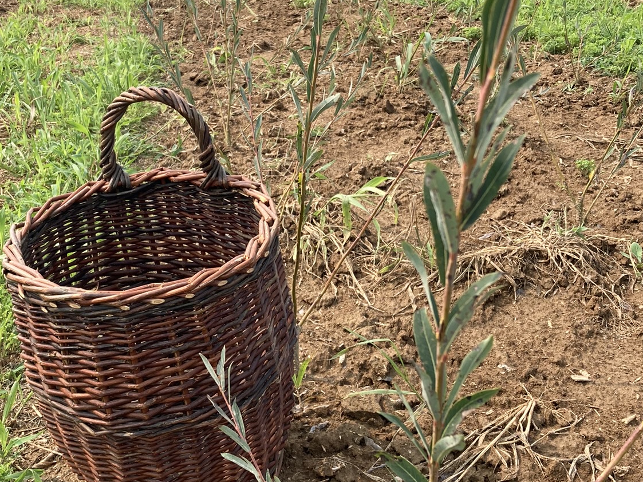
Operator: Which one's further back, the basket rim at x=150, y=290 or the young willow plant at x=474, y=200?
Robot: The basket rim.
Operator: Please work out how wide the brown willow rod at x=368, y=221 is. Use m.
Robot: 0.009 m.
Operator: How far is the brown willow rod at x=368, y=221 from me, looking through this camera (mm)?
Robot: 1098 mm.
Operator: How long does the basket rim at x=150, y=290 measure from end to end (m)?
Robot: 0.302 m.
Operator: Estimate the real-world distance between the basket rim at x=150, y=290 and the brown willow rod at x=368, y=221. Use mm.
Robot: 327 mm.
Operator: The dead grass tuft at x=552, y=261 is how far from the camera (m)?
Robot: 1.490 m.
